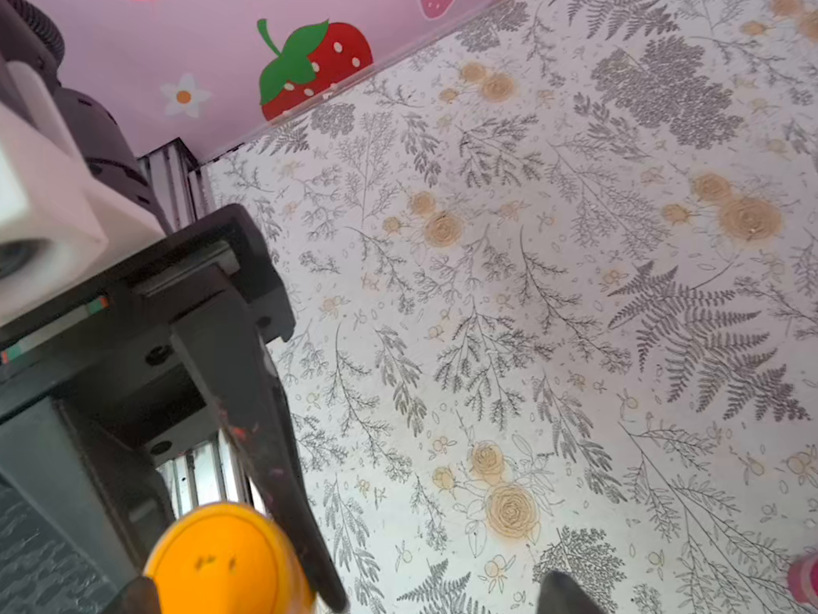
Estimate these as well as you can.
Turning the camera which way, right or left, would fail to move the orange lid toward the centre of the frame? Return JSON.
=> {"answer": "right"}
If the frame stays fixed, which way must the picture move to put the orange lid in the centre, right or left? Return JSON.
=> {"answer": "right"}
